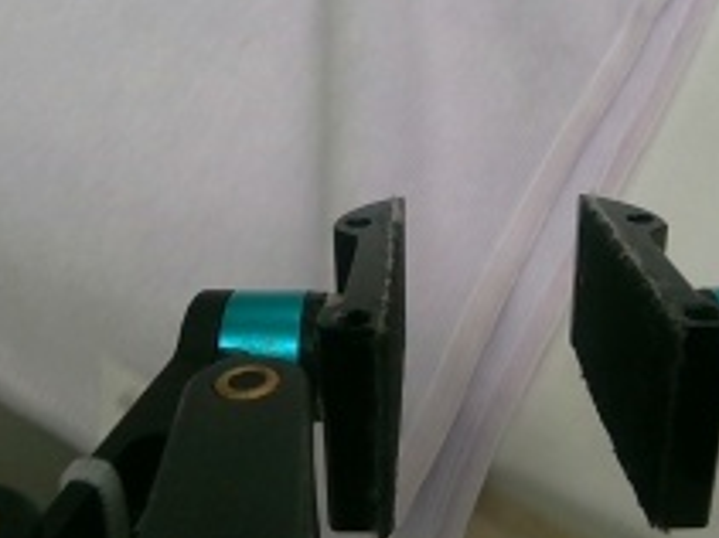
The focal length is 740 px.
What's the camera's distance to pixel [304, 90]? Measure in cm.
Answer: 19.5 cm
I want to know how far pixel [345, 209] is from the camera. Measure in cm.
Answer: 17.1 cm
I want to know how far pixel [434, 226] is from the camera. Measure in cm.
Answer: 16.3 cm
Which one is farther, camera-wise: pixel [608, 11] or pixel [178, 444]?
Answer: pixel [608, 11]
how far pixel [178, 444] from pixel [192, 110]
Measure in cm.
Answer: 14.9 cm
